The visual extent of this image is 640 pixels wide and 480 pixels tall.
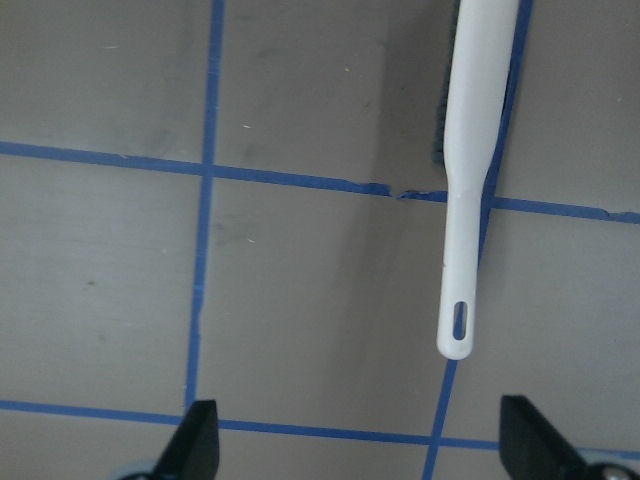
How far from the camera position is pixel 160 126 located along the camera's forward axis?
37.2cm

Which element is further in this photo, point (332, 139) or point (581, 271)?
point (581, 271)

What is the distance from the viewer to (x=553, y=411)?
1.471 feet

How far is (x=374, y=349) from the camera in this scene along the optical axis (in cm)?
42.7

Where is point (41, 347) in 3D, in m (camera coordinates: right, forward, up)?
(-0.252, 0.417, -0.096)

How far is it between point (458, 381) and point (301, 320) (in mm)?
160

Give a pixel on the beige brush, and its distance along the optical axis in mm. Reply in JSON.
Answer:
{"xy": [474, 150], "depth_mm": 338}

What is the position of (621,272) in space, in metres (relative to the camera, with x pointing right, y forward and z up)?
(0.268, 0.414, -0.028)

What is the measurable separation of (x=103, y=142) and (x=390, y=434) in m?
0.369

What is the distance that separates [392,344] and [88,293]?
0.274 m

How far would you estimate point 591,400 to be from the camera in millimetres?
446

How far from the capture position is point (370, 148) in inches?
15.01

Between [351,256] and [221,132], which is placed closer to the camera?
[221,132]

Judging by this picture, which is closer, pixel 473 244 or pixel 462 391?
pixel 473 244

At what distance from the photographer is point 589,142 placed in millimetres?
384

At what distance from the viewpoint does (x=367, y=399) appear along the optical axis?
0.440 meters

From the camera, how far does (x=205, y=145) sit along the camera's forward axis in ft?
1.235

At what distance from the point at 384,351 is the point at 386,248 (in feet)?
0.323
